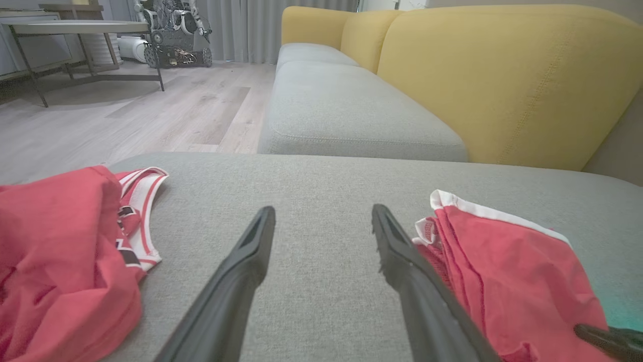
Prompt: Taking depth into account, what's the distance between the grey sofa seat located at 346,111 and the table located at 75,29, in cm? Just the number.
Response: 178.9

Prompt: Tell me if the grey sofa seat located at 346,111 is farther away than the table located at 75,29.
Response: No

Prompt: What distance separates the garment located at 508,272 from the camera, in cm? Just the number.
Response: 18.2

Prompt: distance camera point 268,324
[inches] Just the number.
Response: 7.1

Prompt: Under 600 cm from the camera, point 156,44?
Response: Yes

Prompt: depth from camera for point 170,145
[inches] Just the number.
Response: 47.2

